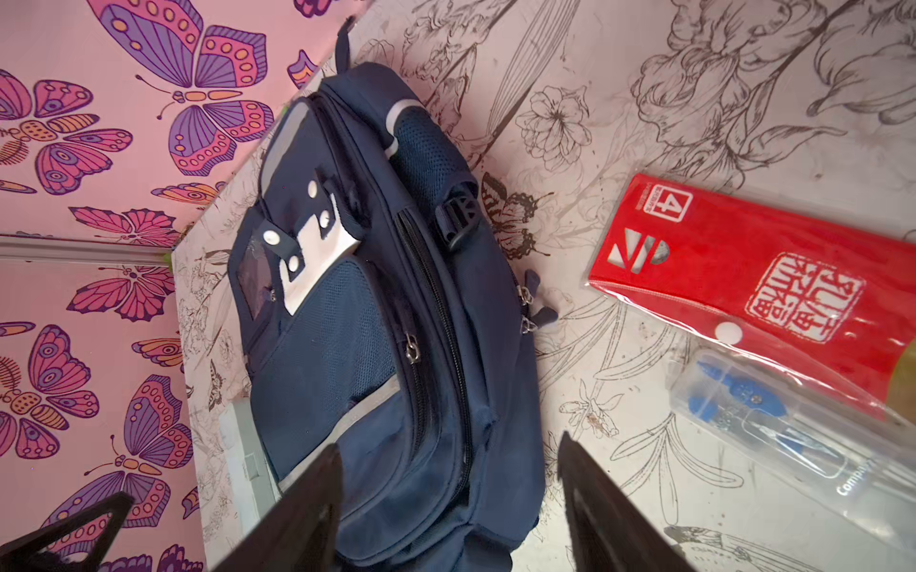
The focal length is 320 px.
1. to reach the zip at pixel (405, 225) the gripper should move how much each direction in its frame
You'd move 2.9cm to the left, 1.4cm up and 16.5cm forward.
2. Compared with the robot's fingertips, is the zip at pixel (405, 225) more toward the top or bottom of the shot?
The zip at pixel (405, 225) is closer to the top edge than the robot's fingertips.
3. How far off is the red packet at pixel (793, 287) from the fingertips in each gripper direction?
Move the gripper 18.9cm to the right, 0.5cm up and 9.1cm forward.
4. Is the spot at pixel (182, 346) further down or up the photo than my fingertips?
In the photo, the spot at pixel (182, 346) appears further up.
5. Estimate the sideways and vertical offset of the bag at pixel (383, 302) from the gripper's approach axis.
To center the bag at pixel (383, 302) on the tool axis, the gripper moves 4.1cm to the left and 2.2cm down.
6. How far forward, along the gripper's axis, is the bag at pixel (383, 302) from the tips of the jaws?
12.2cm.
